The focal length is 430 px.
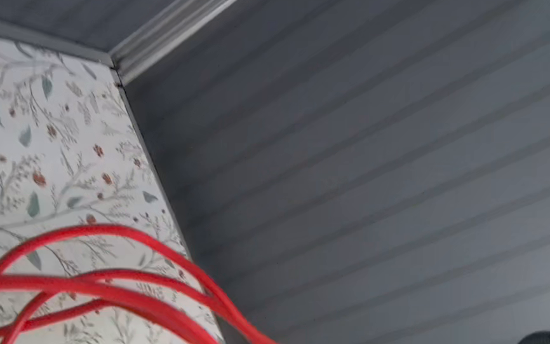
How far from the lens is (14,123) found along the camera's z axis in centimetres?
50.0

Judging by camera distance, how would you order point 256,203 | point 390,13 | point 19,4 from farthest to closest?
point 256,203 → point 390,13 → point 19,4

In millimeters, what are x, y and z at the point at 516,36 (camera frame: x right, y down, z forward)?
(307, -156, 582)

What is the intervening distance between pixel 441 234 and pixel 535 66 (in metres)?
0.23

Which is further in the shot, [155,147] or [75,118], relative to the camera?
[155,147]

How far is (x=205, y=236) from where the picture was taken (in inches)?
29.56

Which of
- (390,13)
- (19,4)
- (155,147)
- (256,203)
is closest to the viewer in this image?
(19,4)

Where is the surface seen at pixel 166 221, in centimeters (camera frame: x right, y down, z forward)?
(-17.2, 7.6, 66.9)

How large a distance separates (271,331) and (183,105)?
1.295 feet

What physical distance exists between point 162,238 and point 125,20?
32.5 centimetres

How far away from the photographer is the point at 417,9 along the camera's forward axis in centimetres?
62.3

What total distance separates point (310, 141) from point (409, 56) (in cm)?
17.5

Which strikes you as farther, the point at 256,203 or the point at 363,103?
the point at 256,203

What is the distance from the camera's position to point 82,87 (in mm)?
632

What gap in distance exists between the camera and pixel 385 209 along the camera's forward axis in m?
0.64

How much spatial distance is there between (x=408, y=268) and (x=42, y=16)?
2.009 feet

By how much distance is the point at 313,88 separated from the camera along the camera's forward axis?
2.215 ft

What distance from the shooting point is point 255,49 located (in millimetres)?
706

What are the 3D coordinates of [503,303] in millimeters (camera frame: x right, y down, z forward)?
(322, 175, 588)

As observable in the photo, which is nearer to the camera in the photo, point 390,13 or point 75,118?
point 75,118

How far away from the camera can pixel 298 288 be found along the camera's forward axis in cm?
69.1

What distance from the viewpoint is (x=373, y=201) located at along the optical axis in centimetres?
64.6

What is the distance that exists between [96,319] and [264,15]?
1.576ft
